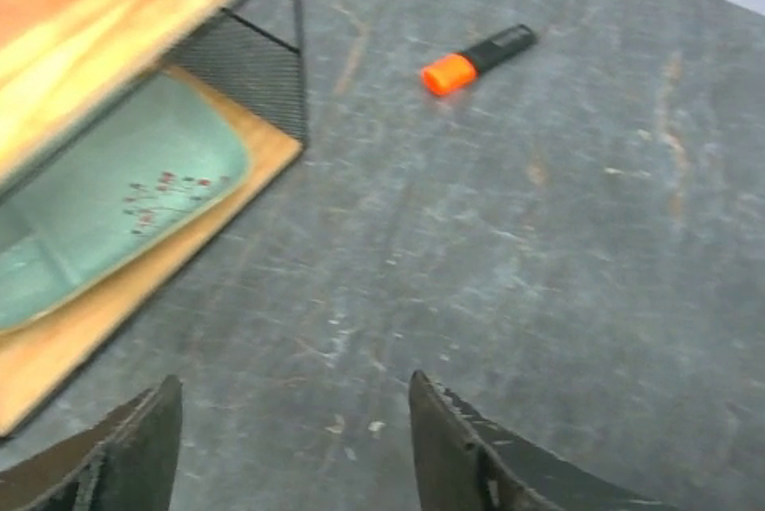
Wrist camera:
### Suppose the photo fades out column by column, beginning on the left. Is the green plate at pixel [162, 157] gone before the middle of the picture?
yes

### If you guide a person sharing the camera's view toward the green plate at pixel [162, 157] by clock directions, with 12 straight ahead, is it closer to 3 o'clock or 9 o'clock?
9 o'clock

